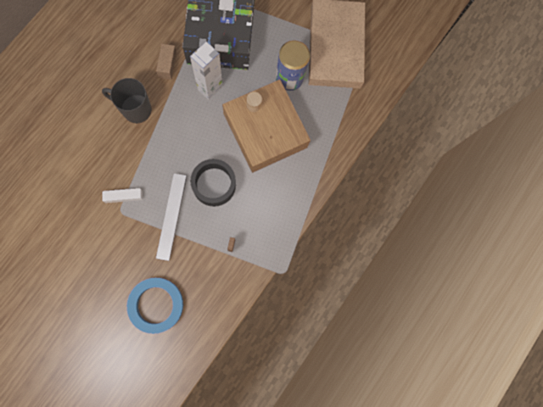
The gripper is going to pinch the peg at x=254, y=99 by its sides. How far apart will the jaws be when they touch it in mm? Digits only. 32
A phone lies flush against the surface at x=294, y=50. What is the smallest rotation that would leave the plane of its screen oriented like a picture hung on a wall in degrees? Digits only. 90
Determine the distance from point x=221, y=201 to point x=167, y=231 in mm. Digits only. 135
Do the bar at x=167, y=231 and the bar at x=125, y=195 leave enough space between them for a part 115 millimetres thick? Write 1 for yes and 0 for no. 0
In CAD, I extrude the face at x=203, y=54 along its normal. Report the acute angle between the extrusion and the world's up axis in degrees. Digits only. 0
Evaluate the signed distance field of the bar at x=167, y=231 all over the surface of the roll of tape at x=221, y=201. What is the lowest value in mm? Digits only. 15
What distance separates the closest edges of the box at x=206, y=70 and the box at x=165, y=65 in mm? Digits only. 64
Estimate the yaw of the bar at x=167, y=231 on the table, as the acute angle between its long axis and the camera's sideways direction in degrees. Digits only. 81
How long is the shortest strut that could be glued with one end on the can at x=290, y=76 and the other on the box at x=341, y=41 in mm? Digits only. 11
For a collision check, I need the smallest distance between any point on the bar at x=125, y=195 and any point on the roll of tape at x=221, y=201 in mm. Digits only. 110
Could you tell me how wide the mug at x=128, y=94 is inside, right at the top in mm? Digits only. 71
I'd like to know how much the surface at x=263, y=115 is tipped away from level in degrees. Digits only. 0
